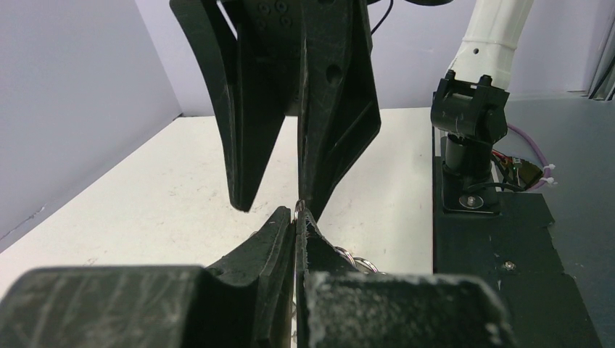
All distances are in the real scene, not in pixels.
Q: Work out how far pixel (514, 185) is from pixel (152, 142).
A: About 79.5 cm.
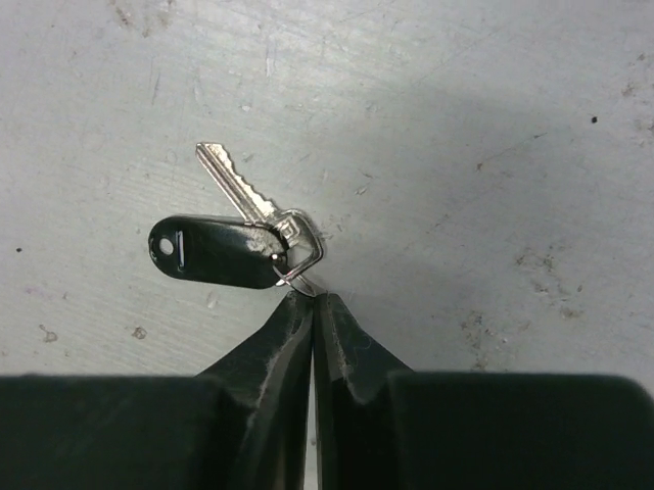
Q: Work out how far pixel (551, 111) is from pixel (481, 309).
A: About 6.5 cm.
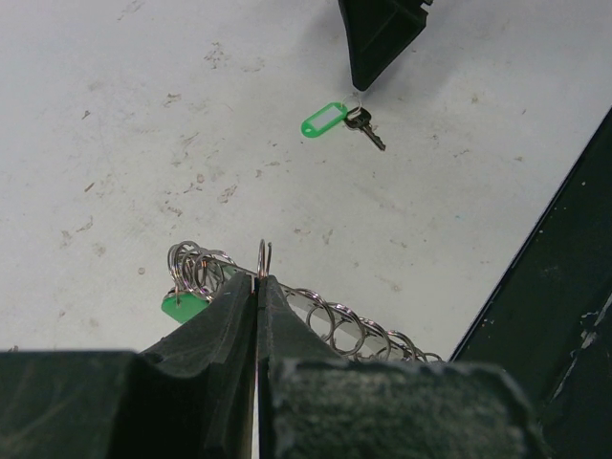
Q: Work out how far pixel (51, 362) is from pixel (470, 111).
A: About 41.3 cm.
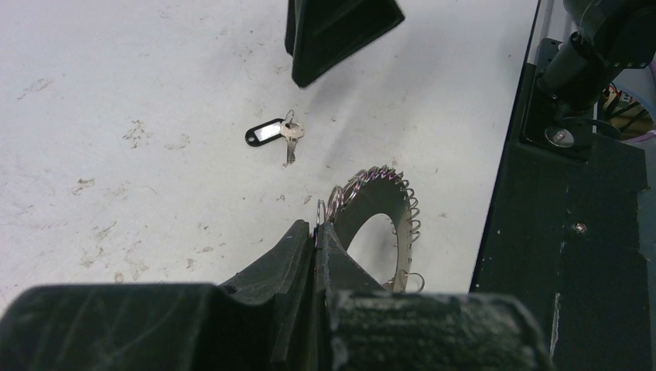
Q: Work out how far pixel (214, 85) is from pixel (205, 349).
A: About 39.0 cm.
